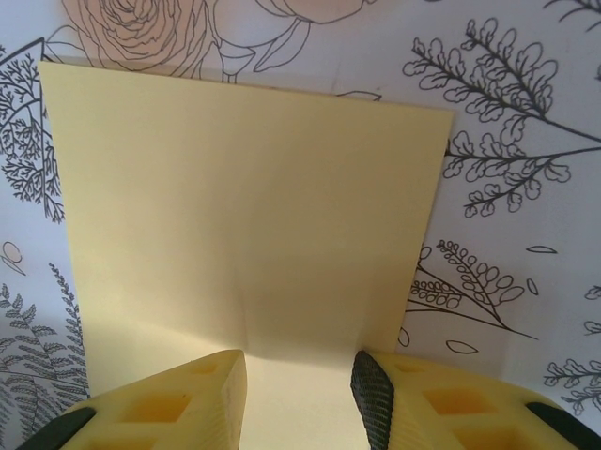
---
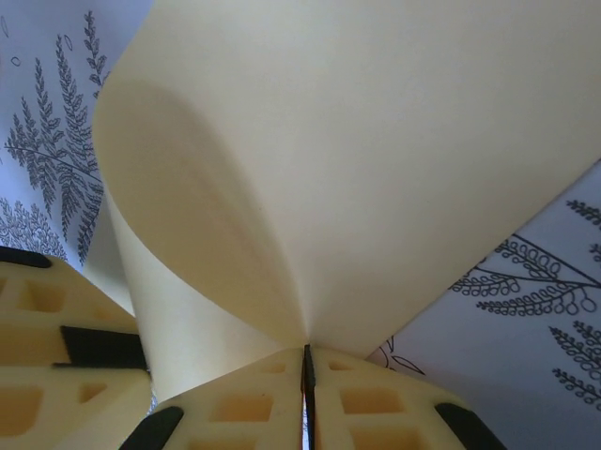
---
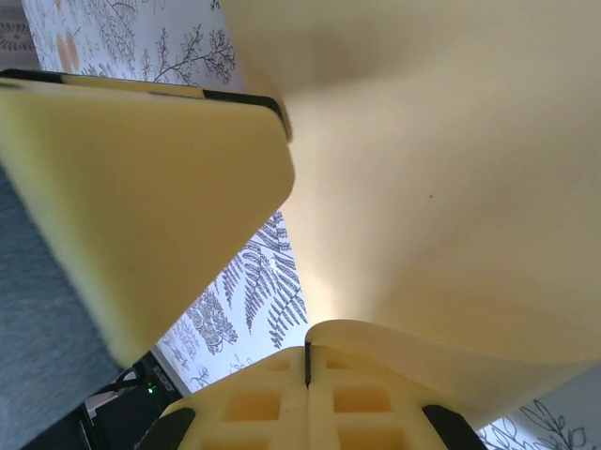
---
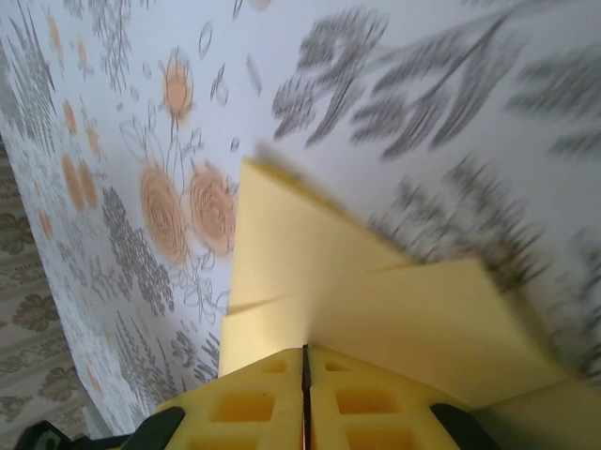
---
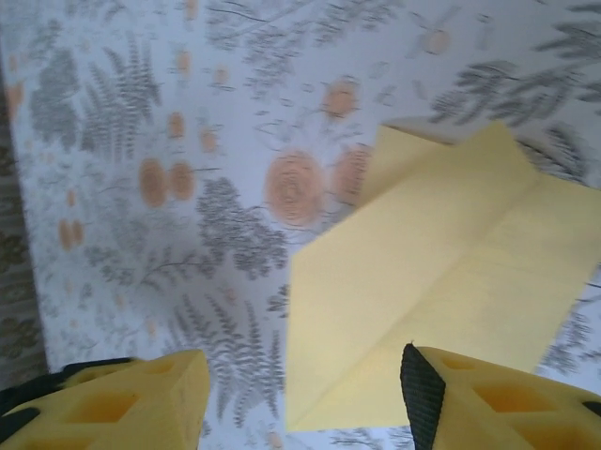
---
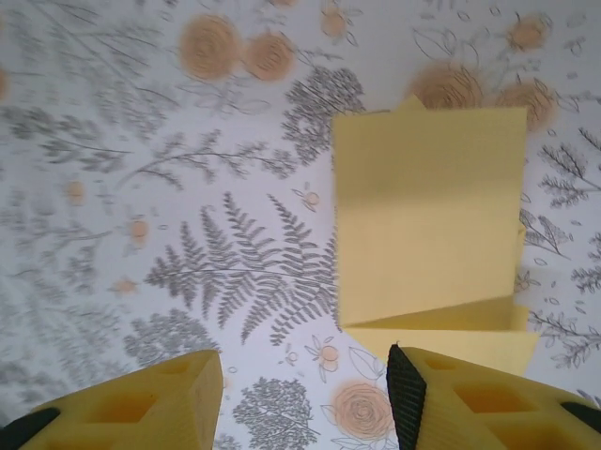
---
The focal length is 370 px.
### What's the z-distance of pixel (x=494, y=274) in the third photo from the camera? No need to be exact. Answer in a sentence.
It's about 7 centimeters away.

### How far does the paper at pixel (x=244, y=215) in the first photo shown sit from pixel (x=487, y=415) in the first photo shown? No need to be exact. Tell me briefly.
Roughly 6 centimeters.

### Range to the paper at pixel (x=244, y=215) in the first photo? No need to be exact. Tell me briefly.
Somewhere near 9 centimeters.

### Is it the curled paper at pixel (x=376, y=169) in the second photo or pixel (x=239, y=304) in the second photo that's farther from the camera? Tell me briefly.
Looks like pixel (x=239, y=304) in the second photo.

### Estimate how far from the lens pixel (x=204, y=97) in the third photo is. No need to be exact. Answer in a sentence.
It's 10 centimeters away.

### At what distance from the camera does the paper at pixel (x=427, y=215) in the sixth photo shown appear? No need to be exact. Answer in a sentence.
The depth is 20 centimeters.

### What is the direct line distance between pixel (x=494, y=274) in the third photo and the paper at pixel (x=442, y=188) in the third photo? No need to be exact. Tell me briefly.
roughly 2 centimeters

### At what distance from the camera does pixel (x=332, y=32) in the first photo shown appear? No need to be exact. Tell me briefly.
Depth: 7 centimeters.

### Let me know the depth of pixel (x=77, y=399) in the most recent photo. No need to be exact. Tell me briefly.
Around 6 centimeters.

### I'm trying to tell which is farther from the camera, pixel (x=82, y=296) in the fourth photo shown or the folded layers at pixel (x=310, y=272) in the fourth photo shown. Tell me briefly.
Farther: pixel (x=82, y=296) in the fourth photo shown

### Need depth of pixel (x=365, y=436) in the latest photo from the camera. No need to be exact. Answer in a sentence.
The depth is 24 centimeters.

